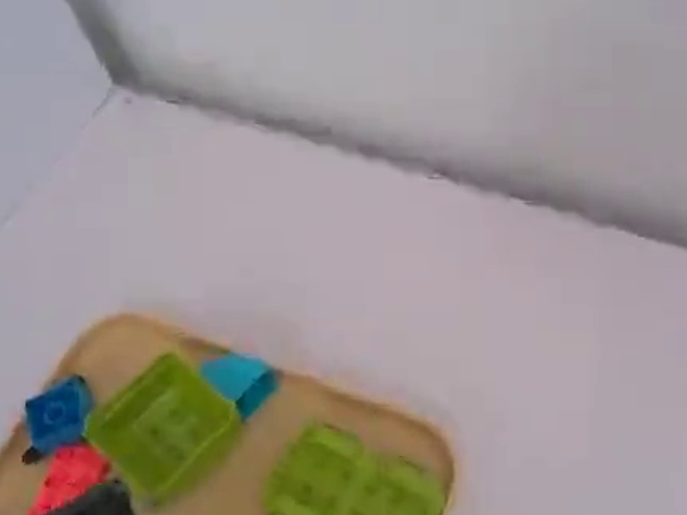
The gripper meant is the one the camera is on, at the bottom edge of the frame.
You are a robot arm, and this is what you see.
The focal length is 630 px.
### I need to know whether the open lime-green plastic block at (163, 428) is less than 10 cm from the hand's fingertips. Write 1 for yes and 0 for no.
0

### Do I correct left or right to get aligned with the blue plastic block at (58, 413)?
left

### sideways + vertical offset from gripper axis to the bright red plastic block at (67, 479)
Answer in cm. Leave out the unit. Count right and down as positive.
[-21.0, 19.1]

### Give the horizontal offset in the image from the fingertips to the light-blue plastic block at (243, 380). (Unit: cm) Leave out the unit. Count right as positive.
-10.8

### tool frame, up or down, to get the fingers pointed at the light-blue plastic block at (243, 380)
down

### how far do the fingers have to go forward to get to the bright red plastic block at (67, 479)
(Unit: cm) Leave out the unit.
20.7

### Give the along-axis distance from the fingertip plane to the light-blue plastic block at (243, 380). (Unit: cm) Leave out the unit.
24.1

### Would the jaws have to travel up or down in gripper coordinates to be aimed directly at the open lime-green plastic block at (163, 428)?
down

